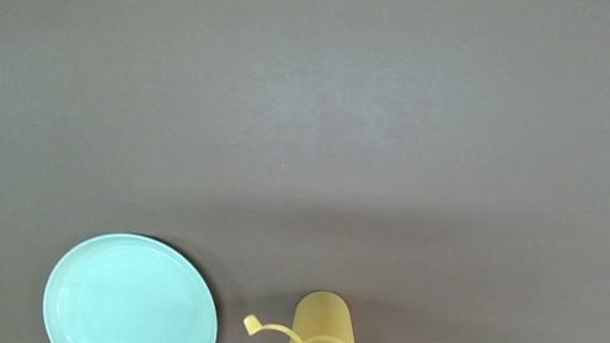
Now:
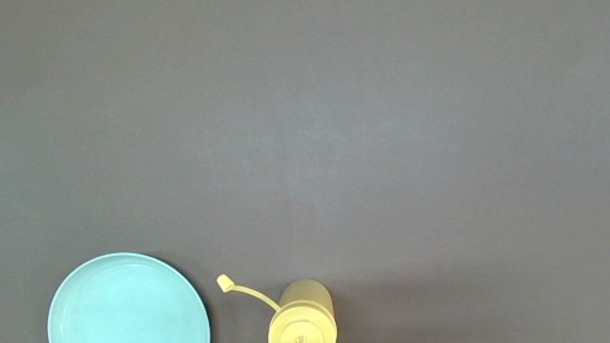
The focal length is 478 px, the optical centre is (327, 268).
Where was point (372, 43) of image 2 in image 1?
[444, 42]
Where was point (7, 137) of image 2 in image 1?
[16, 82]
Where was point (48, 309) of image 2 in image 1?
[46, 280]
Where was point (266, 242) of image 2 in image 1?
[290, 245]
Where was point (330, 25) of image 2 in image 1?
[401, 12]
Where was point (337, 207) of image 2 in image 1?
[373, 219]
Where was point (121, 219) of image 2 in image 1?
[134, 195]
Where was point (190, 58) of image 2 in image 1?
[234, 25]
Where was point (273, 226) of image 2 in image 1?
[300, 229]
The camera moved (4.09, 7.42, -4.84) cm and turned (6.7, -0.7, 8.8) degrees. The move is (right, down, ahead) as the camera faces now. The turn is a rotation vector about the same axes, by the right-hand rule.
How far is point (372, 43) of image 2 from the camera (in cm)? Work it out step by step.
Same point in image 1: (444, 42)
Lens distortion: small
Without the rotation = (444, 42) rotated by (-6.7, 0.7, -8.8) degrees = (414, 92)
Disparity in y = 92 − 43 = 49 px
Pixels from centre = 92 − 268 = -176 px
Depth = (focal length × move down − pixels from centre × move ahead) / disparity = (478 × 7.42 − (-176) × (-4.84)) / 49 = (3546.76 − 851.84) / 49 = 2694.92 / 49 = 55.0 cm
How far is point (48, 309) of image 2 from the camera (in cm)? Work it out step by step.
Same point in image 1: (46, 280)
Lens distortion: small
Without the rotation = (46, 280) rotated by (-6.7, 0.7, -8.8) degrees = (59, 379)
Disparity in y = 379 − 309 = 70 px
Pixels from centre = 379 − 268 = 111 px
Depth = (focal length × move down − pixels from centre × move ahead) / disparity = (478 × 7.42 − 111 × (-4.84)) / 70 = (3546.76 − (-537.24)) / 70 = 4084 / 70 = 58.3 cm
